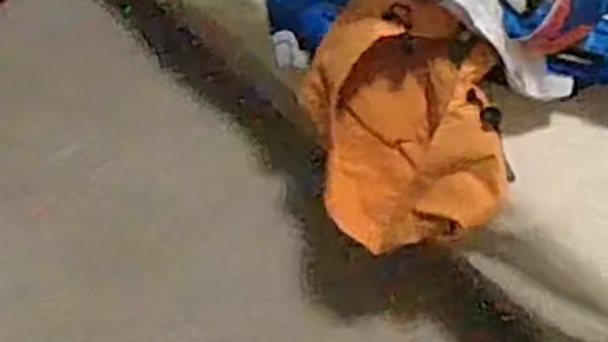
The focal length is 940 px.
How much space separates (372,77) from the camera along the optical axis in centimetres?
75.8

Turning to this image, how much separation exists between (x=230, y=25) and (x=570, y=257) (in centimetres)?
49.6

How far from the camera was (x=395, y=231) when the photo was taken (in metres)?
0.762

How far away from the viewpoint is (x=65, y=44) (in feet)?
4.099

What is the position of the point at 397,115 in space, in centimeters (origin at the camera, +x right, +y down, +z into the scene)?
(7.8, -4.6, 78.4)

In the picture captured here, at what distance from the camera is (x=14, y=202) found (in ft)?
3.972

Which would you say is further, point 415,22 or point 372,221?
point 372,221

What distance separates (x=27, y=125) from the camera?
1246mm

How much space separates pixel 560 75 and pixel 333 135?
199 mm

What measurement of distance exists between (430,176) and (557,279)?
133 mm

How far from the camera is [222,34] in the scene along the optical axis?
1.064 m

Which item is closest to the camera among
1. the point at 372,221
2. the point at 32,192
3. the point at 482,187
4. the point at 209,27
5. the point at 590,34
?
the point at 590,34

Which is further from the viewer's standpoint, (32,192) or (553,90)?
(32,192)

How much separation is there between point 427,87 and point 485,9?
0.117 meters

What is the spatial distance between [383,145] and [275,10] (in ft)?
0.502

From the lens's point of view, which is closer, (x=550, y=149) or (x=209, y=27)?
(x=550, y=149)

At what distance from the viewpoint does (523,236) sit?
2.472ft

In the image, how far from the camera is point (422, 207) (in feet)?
2.454

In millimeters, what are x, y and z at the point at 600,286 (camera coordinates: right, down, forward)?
(229, 89, 723)

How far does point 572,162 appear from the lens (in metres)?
0.728

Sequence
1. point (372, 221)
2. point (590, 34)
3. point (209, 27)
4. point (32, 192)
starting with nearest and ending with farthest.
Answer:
point (590, 34)
point (372, 221)
point (209, 27)
point (32, 192)

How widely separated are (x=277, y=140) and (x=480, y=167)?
40.2cm

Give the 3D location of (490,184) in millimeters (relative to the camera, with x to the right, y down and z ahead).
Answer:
(144, 10, 723)
